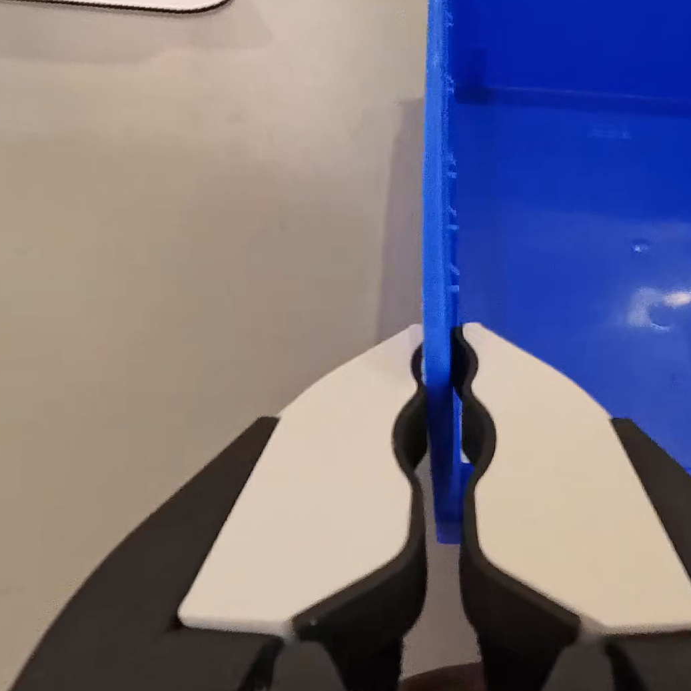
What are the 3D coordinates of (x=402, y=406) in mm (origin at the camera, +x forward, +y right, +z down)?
(96, 12, 11)

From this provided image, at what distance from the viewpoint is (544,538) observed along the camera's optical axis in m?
0.07

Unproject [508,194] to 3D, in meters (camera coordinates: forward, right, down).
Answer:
(0.267, 0.087, -0.076)

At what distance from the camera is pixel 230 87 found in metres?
0.34

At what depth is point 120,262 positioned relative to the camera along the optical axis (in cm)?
26.5

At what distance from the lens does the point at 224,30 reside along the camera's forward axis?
37.7 cm

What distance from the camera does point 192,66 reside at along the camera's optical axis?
35.5 centimetres

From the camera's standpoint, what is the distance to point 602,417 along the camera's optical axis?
0.284 feet

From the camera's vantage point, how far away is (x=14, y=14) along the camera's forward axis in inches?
15.55

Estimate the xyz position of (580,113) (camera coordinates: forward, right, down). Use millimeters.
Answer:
(300, 142, -135)

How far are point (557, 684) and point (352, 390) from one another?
61 millimetres

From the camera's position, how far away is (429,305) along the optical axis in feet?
0.39

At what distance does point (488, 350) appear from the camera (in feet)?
0.36
